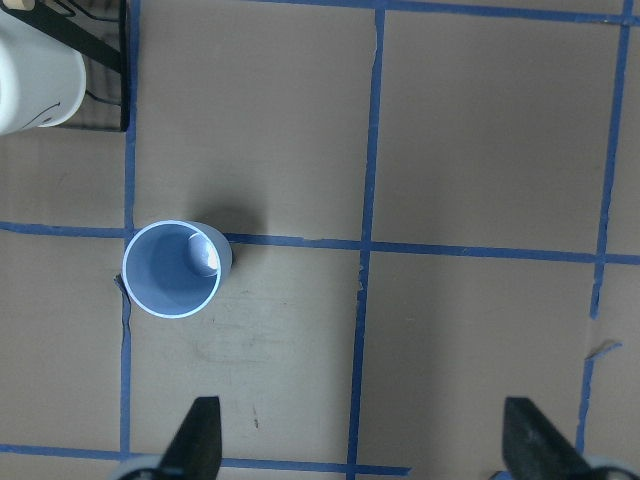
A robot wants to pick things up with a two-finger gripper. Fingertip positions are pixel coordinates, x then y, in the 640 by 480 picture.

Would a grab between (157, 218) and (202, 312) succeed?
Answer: Yes

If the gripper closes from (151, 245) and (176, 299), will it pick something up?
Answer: No

